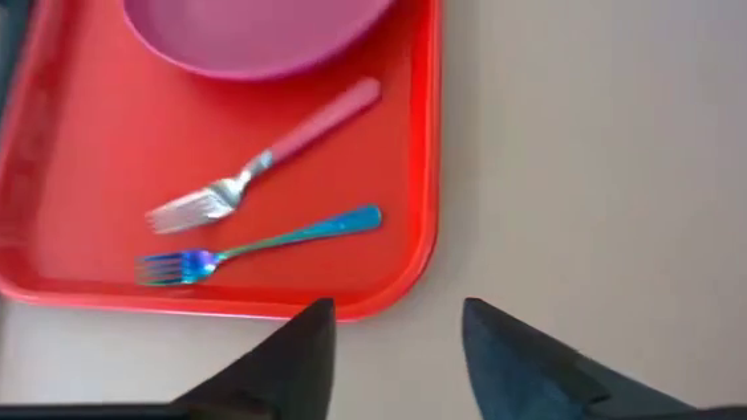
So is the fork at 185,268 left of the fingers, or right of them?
Left
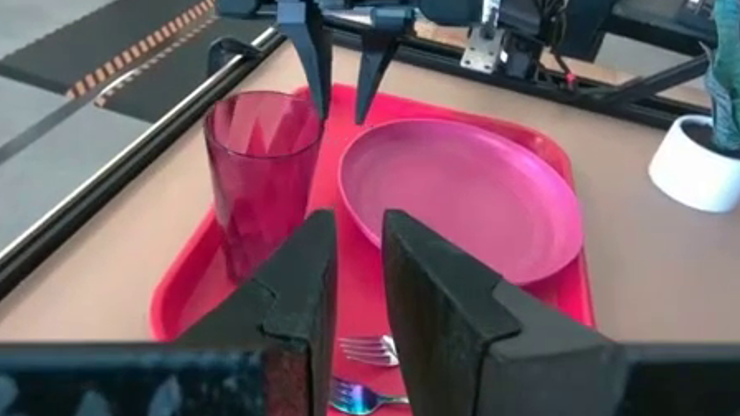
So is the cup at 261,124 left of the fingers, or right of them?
Left
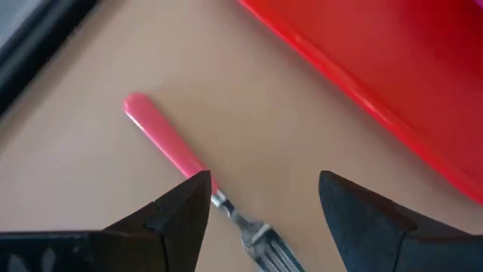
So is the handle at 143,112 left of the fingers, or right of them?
Left
